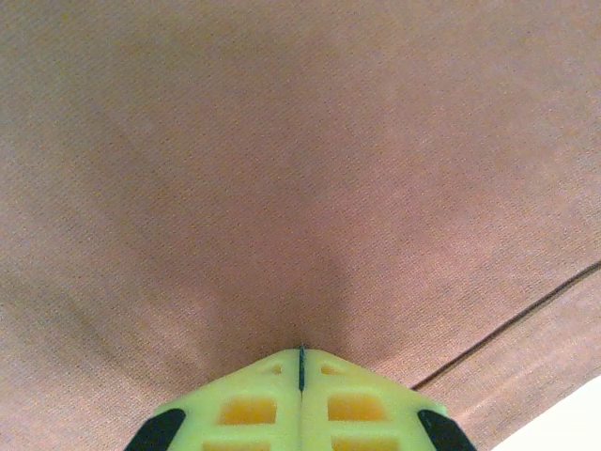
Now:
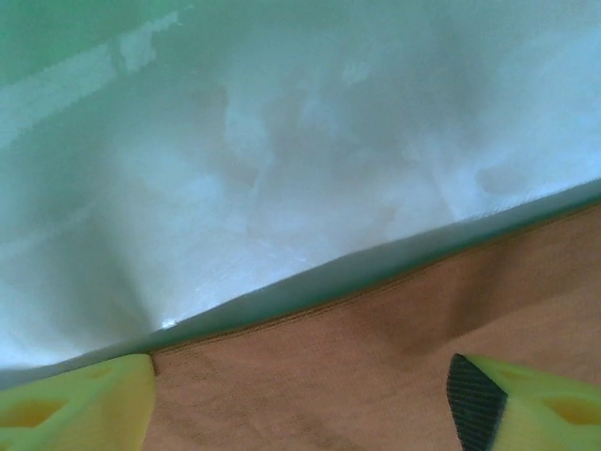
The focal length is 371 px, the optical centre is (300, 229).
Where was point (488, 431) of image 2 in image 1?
on the gripper
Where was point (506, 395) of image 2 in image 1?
on the gripper
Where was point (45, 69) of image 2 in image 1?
out of view
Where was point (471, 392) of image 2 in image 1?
on the gripper
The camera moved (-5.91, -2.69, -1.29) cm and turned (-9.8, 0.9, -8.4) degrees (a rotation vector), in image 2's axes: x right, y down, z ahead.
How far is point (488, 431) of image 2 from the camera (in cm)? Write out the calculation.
Same point in image 1: it moves with the camera, so can't triangulate
Depth ≈ 8.0 cm
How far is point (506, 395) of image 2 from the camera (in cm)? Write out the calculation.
Same point in image 1: it moves with the camera, so can't triangulate
Depth ≈ 7.3 cm
